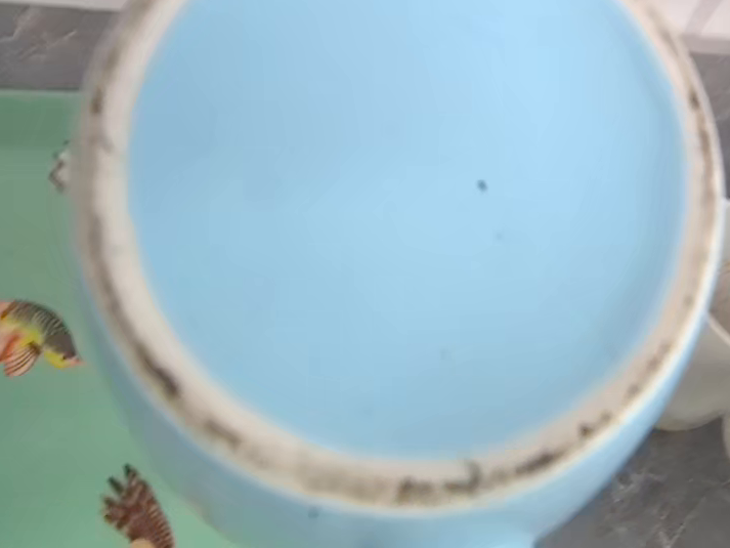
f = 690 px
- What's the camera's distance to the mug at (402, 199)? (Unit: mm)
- ~56 millimeters
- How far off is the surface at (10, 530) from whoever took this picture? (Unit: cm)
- ~26.5 centimeters
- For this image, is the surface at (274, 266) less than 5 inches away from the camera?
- yes
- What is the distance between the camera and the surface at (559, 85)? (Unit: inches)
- ~2.3 inches
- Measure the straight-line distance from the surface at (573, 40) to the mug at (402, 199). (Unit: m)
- ~0.021 meters
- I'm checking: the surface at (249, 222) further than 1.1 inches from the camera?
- yes
